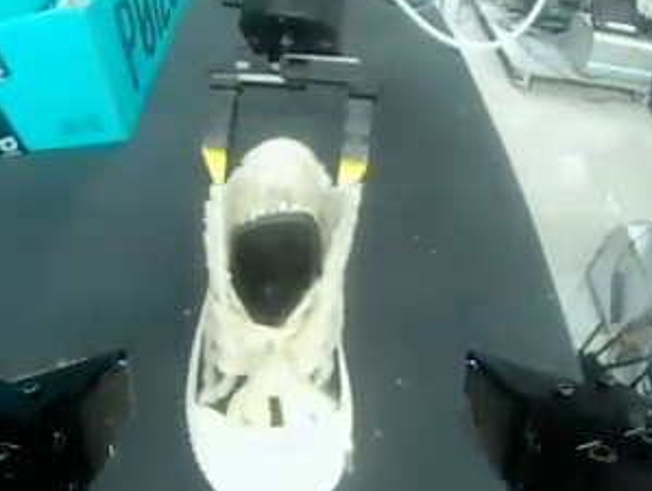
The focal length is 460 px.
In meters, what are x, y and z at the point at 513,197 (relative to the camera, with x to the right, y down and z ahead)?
(0.171, -0.040, 0.395)

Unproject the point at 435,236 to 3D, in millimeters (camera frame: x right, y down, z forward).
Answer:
(89, -6, 369)

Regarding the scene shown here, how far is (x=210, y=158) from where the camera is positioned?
1.128ft

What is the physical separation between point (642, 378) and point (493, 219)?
81.2 cm

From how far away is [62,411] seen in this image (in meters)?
0.071

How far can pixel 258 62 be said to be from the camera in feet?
1.128

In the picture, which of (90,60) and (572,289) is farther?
(572,289)

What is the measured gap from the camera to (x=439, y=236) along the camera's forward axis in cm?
36.9

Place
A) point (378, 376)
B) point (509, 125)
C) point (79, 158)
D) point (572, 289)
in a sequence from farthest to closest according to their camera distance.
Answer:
1. point (509, 125)
2. point (572, 289)
3. point (79, 158)
4. point (378, 376)

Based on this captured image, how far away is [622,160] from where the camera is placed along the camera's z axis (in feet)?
4.803

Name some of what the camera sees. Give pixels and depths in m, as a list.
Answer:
- shoebox [51,40]: 0.314 m
- shoe [273,295]: 0.253 m

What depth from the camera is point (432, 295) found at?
337mm

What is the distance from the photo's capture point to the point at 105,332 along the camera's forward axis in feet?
1.014

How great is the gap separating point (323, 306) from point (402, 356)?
10.0 centimetres

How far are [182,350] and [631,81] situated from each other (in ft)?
6.909

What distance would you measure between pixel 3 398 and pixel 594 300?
1.228 m

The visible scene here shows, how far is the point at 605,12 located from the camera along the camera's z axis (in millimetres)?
1450

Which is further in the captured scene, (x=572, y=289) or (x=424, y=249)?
(x=572, y=289)
